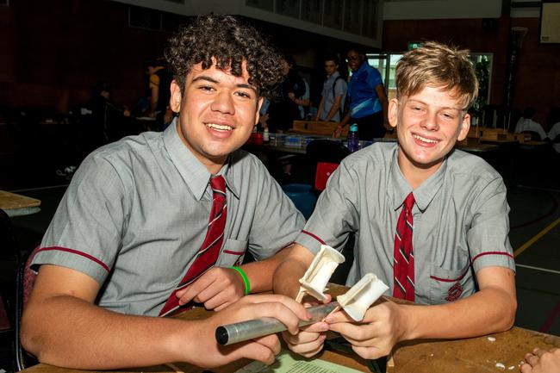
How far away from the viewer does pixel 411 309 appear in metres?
1.19

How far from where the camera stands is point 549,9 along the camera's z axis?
1418cm

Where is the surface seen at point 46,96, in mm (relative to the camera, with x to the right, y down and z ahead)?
(-4376, -1692, 10828)

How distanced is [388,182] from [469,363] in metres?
0.75

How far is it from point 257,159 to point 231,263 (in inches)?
13.8

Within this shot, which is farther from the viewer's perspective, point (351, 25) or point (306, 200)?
point (351, 25)

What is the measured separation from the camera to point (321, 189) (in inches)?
142

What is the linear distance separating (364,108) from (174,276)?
5607 mm

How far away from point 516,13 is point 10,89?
40.5ft

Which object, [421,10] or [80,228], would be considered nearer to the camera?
[80,228]

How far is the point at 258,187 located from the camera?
1713mm

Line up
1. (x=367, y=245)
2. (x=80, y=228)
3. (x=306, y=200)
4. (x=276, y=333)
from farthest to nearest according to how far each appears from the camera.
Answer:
(x=306, y=200), (x=367, y=245), (x=80, y=228), (x=276, y=333)

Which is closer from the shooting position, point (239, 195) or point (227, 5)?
point (239, 195)

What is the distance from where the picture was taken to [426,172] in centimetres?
179

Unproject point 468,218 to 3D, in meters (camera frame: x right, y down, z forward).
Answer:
(0.55, 0.09, 1.69)

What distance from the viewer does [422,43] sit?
195cm

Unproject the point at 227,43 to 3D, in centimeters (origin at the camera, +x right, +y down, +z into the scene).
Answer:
(-14, -38, 152)

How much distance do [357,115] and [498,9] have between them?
10.2 m

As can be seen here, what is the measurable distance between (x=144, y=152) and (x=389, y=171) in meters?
0.77

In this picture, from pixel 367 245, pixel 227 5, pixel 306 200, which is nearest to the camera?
pixel 367 245

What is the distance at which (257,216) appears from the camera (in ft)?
5.68

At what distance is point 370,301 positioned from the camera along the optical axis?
1.00 metres

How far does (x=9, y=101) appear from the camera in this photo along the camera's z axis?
406 inches
